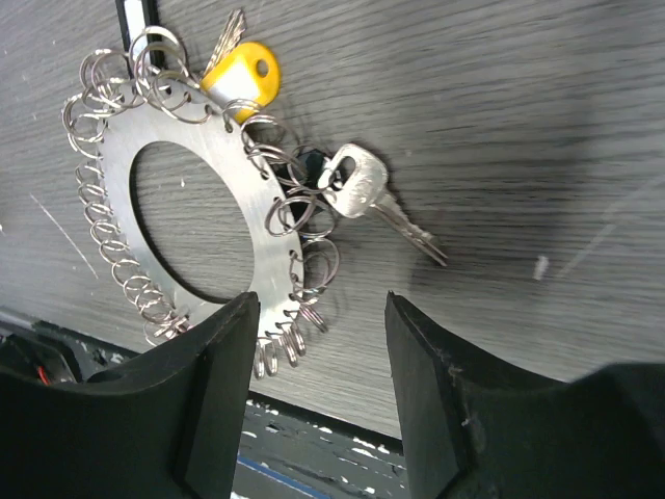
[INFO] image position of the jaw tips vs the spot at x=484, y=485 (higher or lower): higher
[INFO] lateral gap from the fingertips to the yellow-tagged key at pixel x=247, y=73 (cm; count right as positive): -3
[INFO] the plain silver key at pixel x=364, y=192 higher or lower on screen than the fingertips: higher
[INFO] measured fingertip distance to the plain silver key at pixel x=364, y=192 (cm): 4
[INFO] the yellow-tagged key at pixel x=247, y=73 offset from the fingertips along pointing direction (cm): 6
